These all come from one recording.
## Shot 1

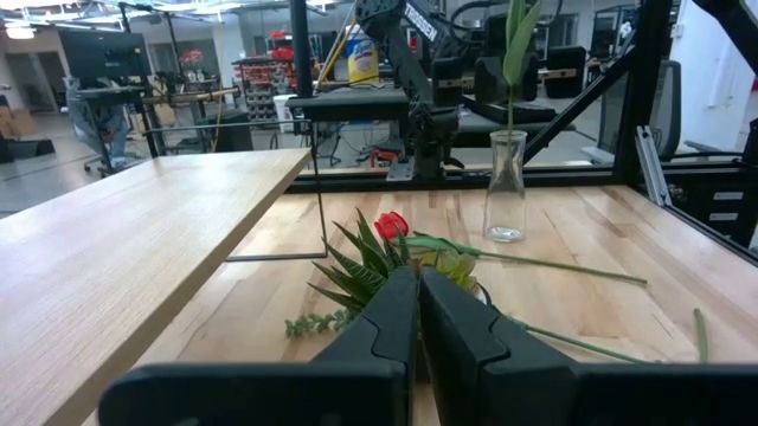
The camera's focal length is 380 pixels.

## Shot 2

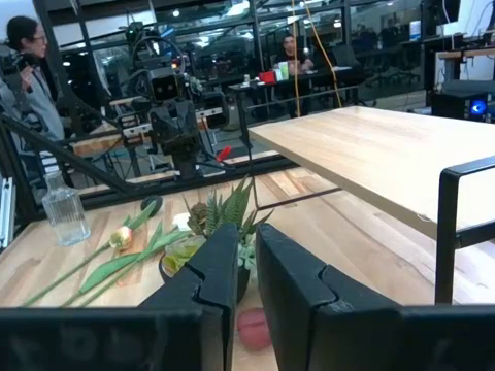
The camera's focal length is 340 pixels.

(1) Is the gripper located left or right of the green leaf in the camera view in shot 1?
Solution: Left
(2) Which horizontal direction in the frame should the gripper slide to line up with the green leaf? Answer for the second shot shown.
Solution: Left
